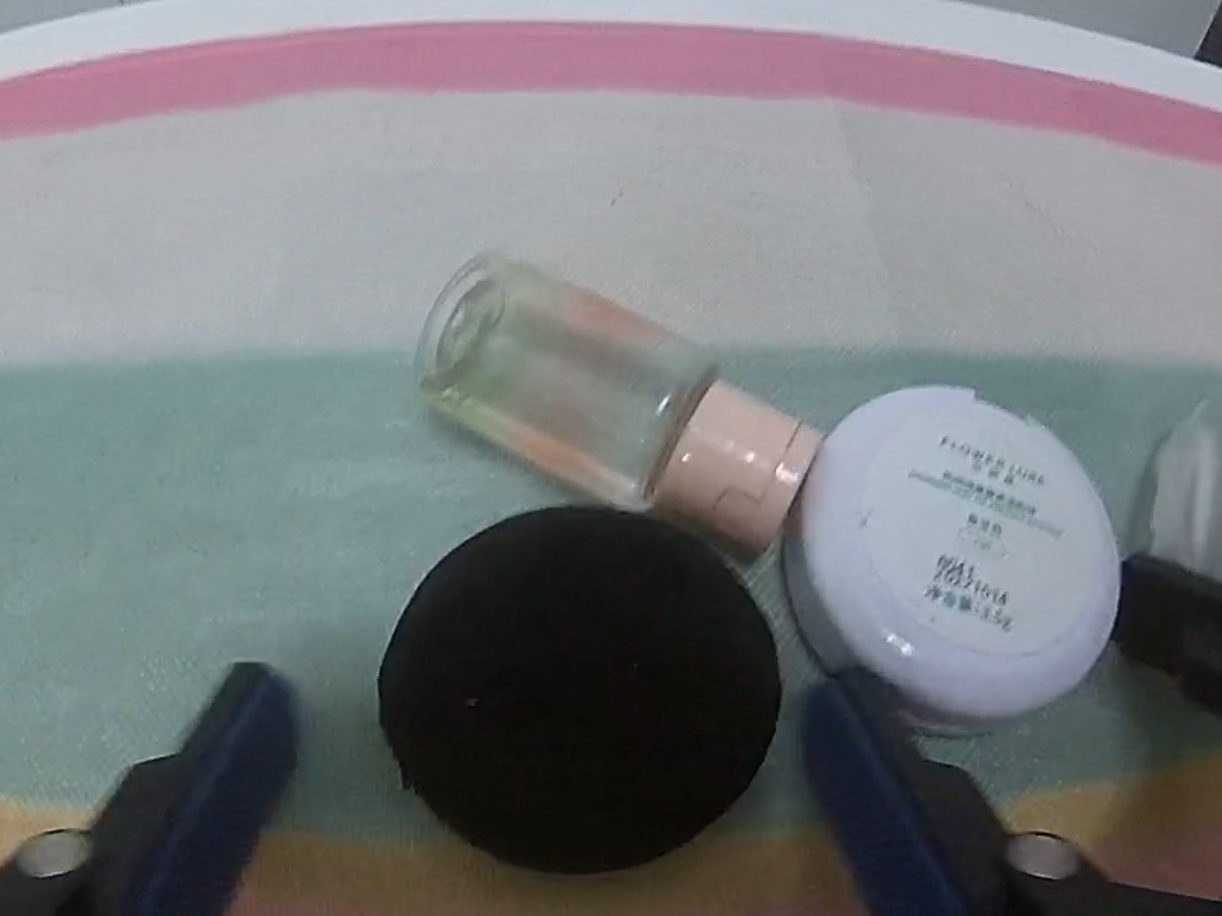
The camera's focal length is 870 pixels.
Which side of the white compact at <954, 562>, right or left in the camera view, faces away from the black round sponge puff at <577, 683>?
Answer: Right.
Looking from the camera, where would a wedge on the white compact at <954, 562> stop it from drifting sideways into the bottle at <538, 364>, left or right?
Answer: Left.
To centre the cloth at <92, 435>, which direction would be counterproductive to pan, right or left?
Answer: Right.
